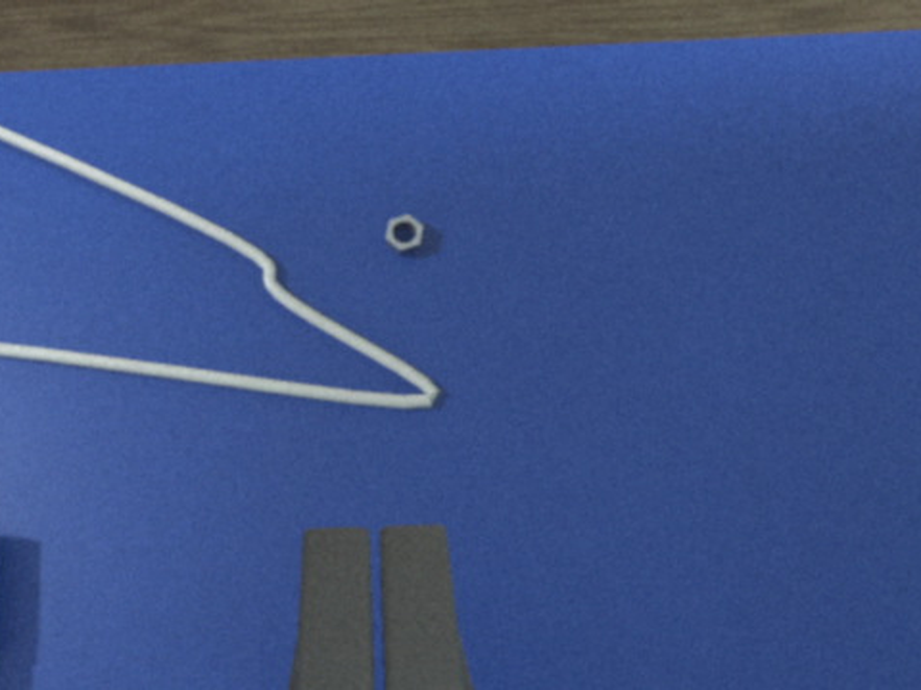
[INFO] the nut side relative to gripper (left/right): right
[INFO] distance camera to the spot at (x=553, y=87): 271 mm
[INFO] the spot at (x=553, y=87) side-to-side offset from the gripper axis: right: 59 mm
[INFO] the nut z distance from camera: 257 mm
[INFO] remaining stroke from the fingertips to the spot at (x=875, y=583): 76 mm
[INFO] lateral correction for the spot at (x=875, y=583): right
